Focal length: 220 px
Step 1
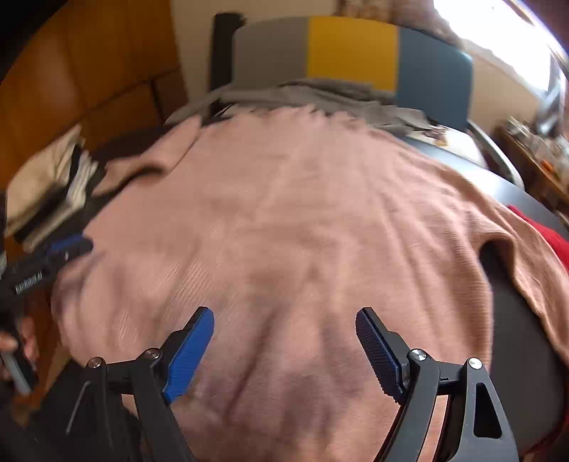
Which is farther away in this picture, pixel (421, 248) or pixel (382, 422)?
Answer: pixel (421, 248)
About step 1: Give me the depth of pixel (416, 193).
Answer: about 23.3 centimeters
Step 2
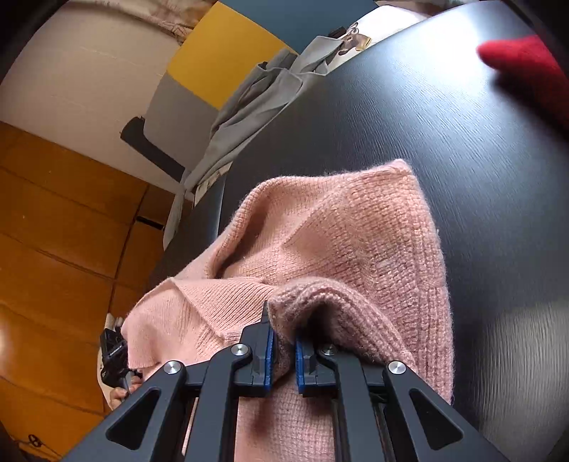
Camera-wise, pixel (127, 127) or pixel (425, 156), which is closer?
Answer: pixel (425, 156)
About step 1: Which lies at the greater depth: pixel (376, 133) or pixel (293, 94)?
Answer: pixel (293, 94)
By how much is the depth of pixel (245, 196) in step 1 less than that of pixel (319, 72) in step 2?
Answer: 16.0 centimeters
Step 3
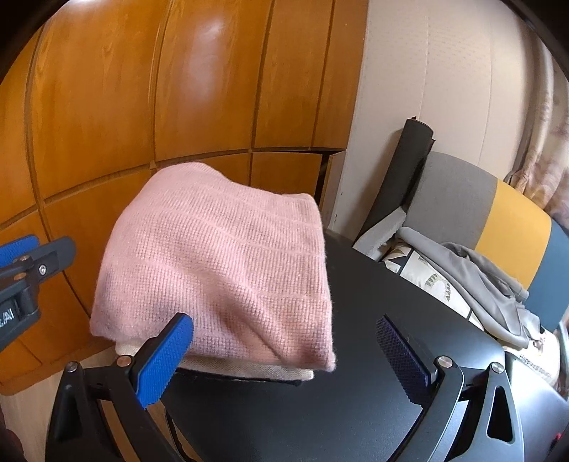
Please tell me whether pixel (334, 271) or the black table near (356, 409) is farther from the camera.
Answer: pixel (334, 271)
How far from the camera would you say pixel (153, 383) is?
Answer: about 6.2 centimeters
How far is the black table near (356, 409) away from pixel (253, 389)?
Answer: about 15.2 centimeters
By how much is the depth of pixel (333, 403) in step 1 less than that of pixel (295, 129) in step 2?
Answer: 13.7 centimeters
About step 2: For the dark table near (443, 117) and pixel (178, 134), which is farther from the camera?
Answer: pixel (178, 134)
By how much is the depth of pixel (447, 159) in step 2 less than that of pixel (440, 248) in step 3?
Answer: 61.4 centimeters
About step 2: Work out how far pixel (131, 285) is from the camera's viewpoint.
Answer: about 98.8 centimeters
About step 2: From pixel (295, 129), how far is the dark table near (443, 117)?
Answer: about 18.9 centimeters
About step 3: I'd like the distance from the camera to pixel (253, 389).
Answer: about 25.7 centimeters
